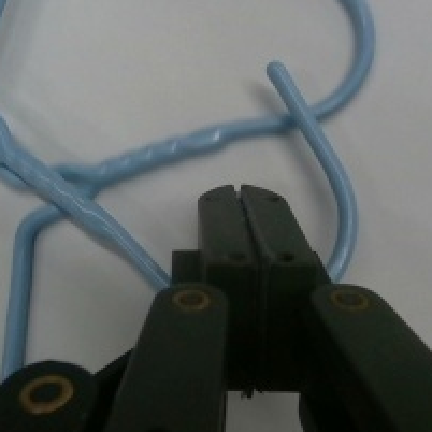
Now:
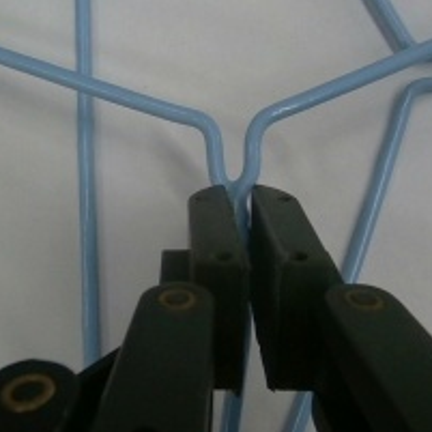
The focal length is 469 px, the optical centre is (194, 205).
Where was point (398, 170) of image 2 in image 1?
[42, 329]
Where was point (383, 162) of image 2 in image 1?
[21, 325]
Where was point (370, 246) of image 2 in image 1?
out of view
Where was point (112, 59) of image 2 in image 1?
out of view
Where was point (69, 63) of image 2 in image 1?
out of view
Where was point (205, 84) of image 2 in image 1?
out of view
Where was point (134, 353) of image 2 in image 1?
on the gripper
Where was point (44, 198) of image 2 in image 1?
out of view
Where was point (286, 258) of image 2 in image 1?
on the gripper
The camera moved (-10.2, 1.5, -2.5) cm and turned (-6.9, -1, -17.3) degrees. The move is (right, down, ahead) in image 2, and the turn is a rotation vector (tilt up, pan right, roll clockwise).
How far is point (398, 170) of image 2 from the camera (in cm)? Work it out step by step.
Match in image 1: (42, 329)
Lens distortion: small
With the camera's turn undone = (42, 329) rotated by (6.9, 1, 17.3) degrees = (33, 223)
Parallax in x = 33 - 398 = -365 px
Pixels from centre = 33 - 194 = -161 px
Depth = (focal length * move right - pixels from centre * move ahead) / parallax = (469 * (-10.2) - (-161) * (-2.5)) / (-365) = (-4783.8 - 402.5) / (-365) = -5186.3 / (-365) = 14.2 cm
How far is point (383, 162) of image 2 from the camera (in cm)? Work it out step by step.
Match in image 1: (21, 325)
Lens distortion: small
With the camera's turn undone = (21, 325) rotated by (6.9, 1, 17.3) degrees = (14, 213)
Parallax in x = 14 - 383 = -369 px
Pixels from centre = 14 - 194 = -180 px
Depth = (focal length * move right - pixels from centre * move ahead) / parallax = (469 * (-10.2) - (-180) * (-2.5)) / (-369) = (-4783.8 - 450) / (-369) = -5233.8 / (-369) = 14.2 cm
